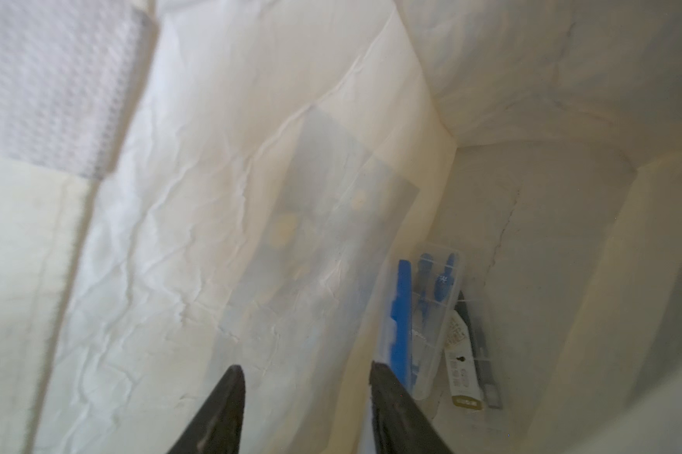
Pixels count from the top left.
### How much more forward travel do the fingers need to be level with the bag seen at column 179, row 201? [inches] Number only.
0.4

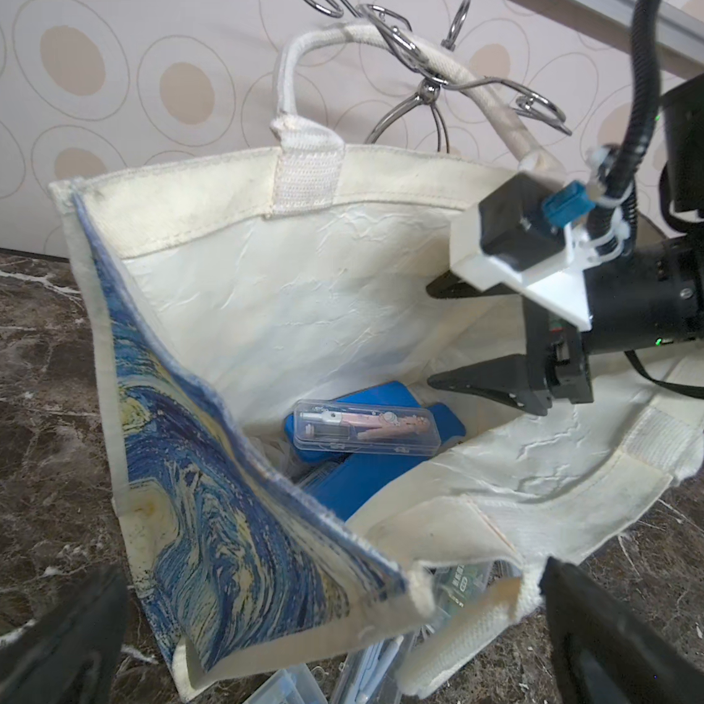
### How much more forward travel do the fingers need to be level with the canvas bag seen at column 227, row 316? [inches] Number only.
6.0

